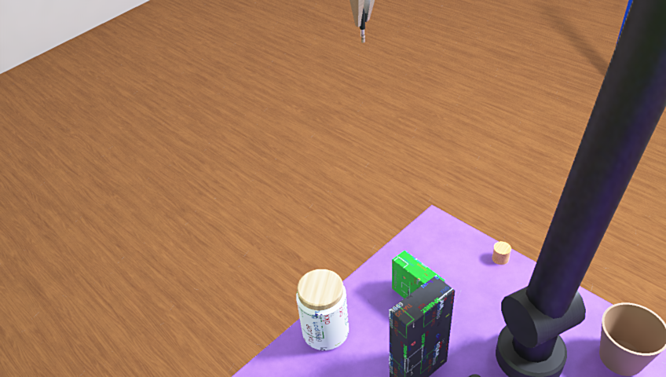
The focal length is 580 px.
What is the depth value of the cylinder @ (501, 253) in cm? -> 100.1 centimeters
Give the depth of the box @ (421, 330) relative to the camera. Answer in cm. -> 76.4 centimeters
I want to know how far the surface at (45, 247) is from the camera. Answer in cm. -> 245.1 centimeters
